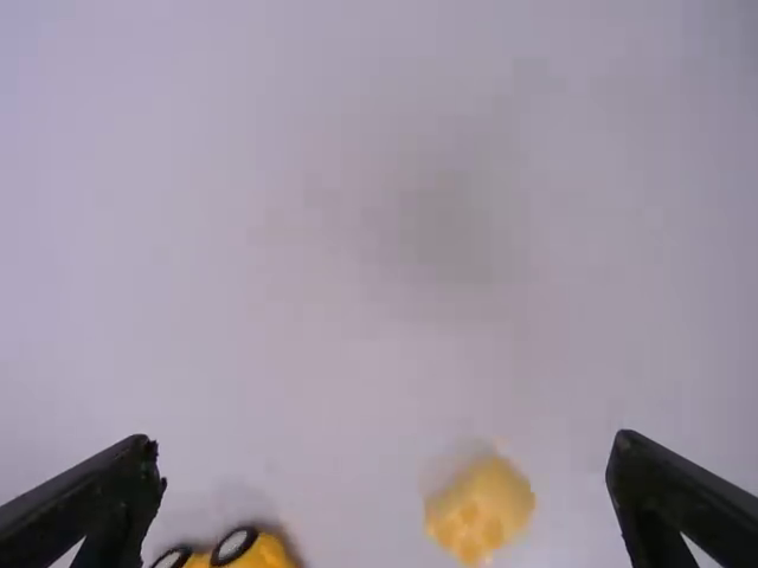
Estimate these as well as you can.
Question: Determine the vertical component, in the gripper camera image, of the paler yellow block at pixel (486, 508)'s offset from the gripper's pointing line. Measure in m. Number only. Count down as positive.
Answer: 0.127

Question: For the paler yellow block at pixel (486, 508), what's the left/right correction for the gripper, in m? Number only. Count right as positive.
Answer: 0.052

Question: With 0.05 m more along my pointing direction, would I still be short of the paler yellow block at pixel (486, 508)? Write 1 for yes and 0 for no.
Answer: 1

